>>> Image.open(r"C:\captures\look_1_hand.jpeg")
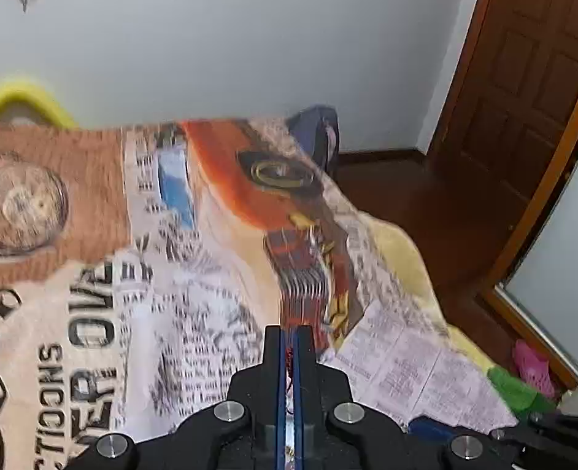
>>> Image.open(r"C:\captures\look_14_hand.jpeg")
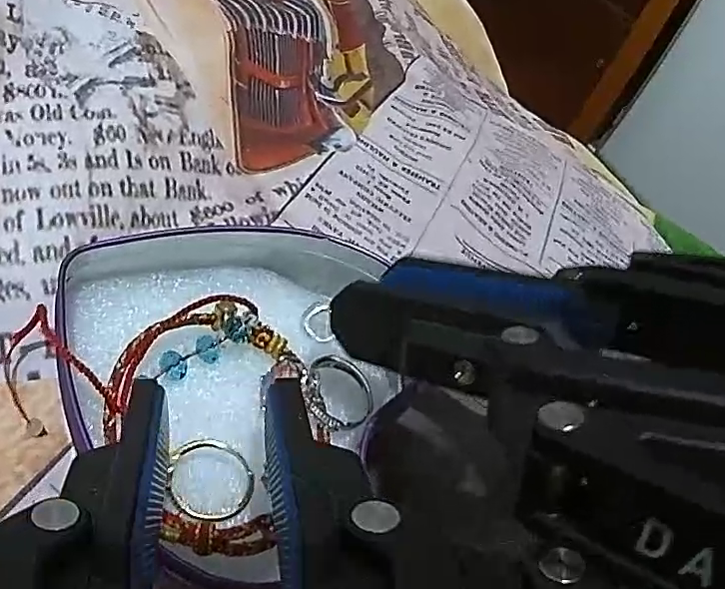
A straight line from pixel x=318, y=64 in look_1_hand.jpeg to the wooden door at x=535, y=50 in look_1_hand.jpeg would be 42 inches long.
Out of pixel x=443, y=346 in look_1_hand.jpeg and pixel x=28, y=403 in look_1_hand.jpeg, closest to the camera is pixel x=28, y=403 in look_1_hand.jpeg.
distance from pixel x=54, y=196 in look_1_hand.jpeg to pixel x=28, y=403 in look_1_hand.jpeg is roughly 12 inches
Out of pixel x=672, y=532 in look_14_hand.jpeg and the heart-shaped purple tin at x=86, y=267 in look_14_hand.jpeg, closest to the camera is pixel x=672, y=532 in look_14_hand.jpeg.
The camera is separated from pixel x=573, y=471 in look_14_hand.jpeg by 3 inches.
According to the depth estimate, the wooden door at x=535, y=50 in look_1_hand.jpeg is 54 inches from the camera.
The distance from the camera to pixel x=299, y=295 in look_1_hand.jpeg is 15 inches.
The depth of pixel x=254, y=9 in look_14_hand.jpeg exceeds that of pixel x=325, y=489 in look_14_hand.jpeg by 7 inches.
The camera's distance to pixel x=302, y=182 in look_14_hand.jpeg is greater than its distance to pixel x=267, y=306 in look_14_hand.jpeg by 2 inches.
